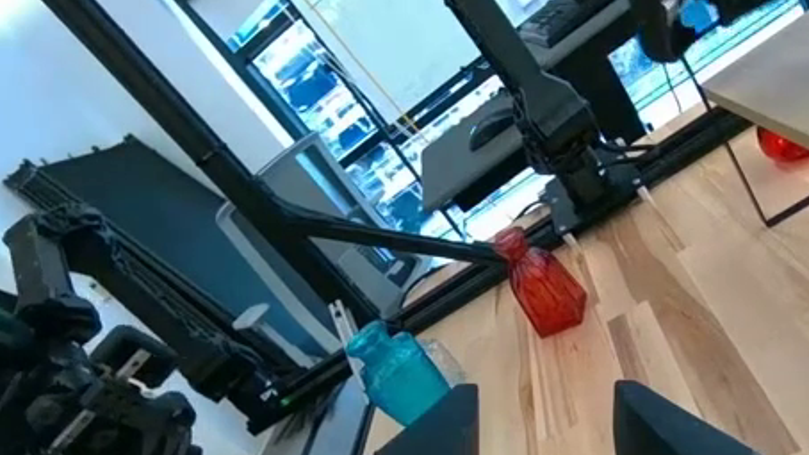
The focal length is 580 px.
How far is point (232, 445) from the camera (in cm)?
329.1
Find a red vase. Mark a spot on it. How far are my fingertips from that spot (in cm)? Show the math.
Where the fingertips would meet: at (549, 406), depth: about 10.9 cm
Red vase: at (549, 295), depth: about 58.8 cm
Ahead = object depth - fingertip depth = 58.8 - 10.9 = 47.9 cm
Right of the fingertips: about 4.7 cm
Down from the fingertips: about -3.1 cm
Distance = sqrt(ahead^2 + right^2 + down^2) = sqrt(47.9^2 + 4.7^2 + (-3.1)^2) = 48.2 cm
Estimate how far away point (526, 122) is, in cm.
67.4
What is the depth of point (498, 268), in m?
0.791
